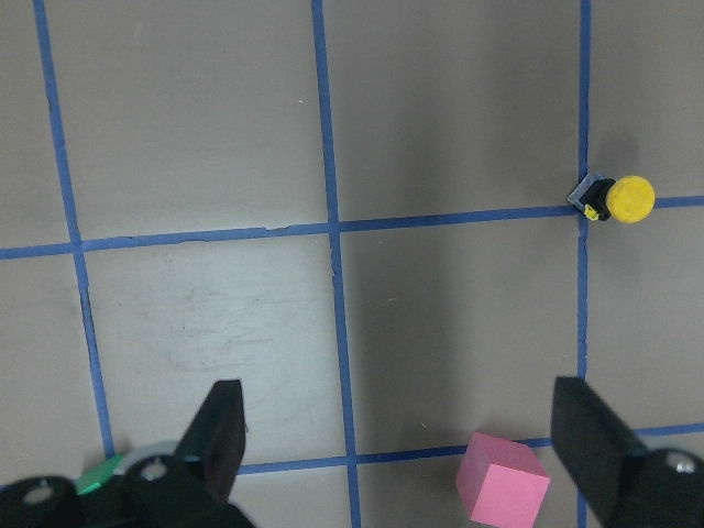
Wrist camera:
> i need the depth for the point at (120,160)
46.0 centimeters
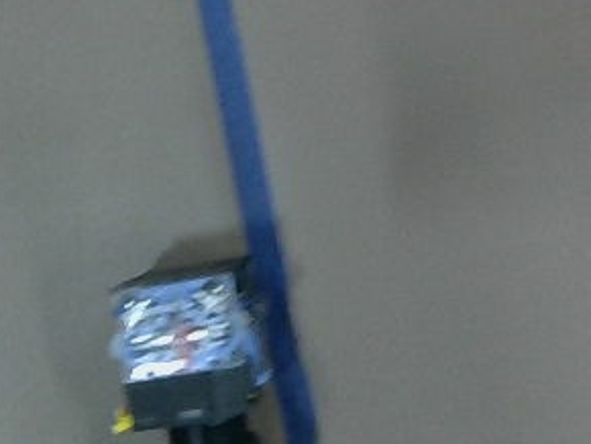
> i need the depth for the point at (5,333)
27.9 centimeters
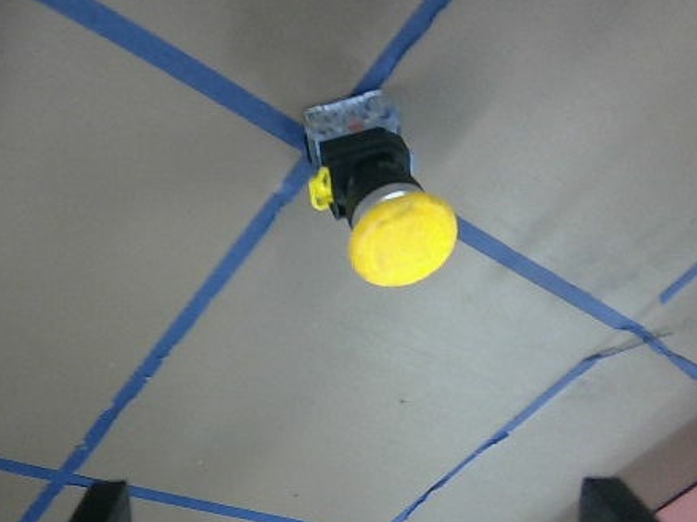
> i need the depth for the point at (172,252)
32.1 centimeters
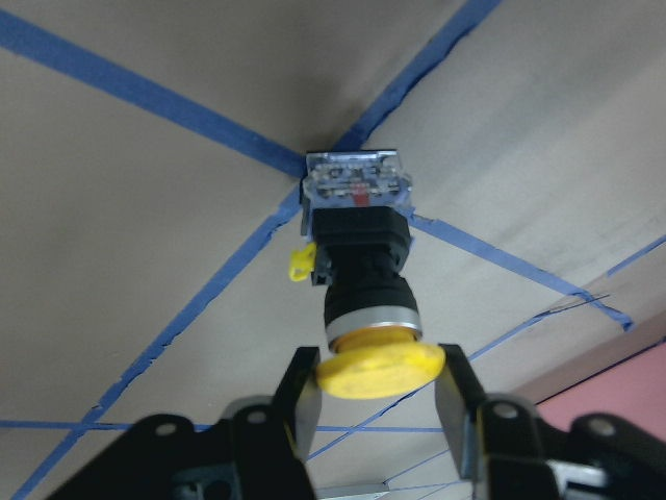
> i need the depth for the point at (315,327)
28.3 centimeters
